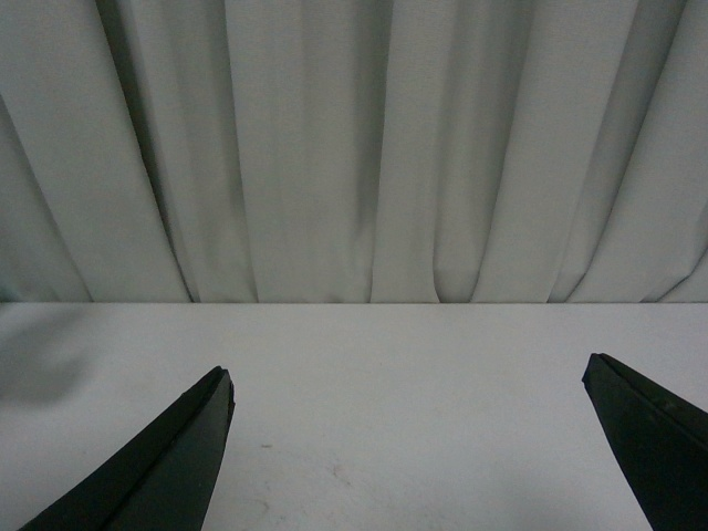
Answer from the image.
[request] Would point [227, 215] be more than 200 mm from the camera in this shot? Answer in JSON.
[reply] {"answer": true}
[request] Need depth of point [134, 264] from the camera. (in millimetres) Answer in JSON.
[reply] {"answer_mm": 534}
[request] What distance is point [413, 513] from the camera at? (in millimetres) Answer in JSON.
[reply] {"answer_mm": 335}
